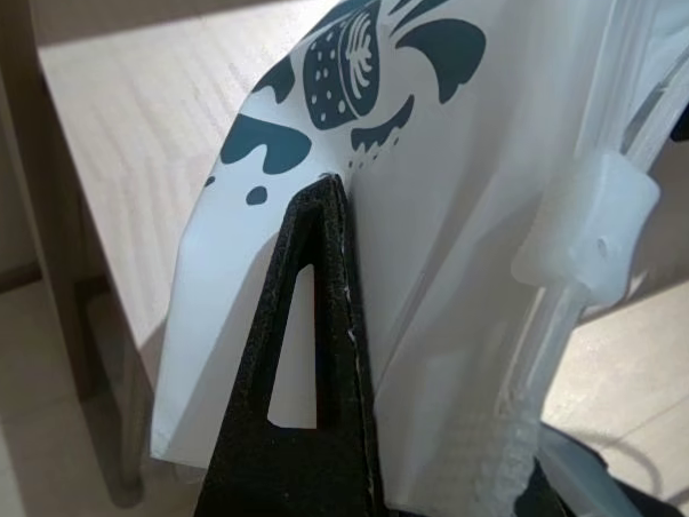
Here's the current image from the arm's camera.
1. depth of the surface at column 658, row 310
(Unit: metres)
1.369 metres
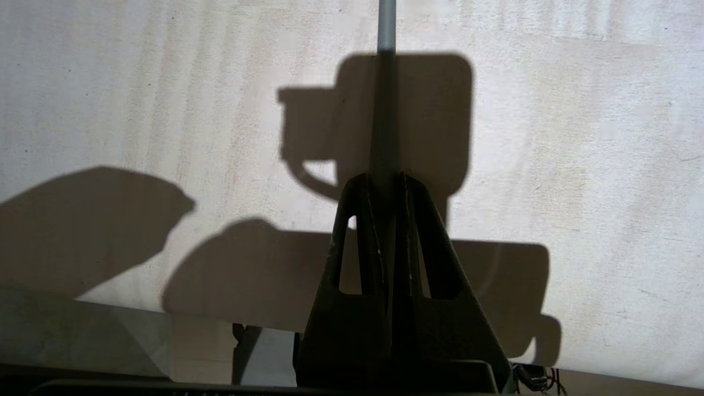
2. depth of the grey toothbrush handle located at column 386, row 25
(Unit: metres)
0.117 metres
